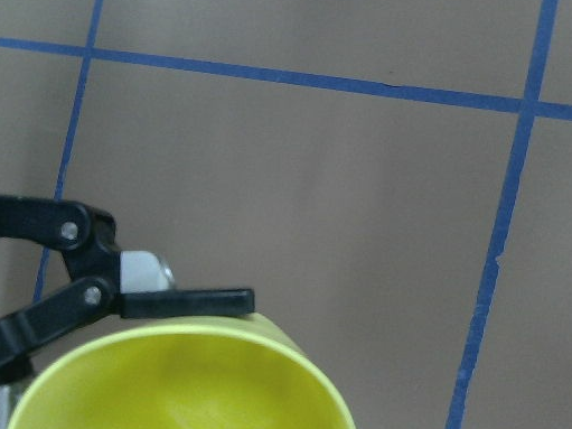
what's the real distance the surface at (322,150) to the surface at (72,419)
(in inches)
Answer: 10.8 inches.
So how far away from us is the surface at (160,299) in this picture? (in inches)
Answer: 7.0 inches.
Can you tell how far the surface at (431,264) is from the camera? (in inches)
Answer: 14.4 inches.
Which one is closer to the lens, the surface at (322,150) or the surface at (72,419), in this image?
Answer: The surface at (72,419).
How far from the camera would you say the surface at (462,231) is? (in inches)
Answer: 14.1 inches.
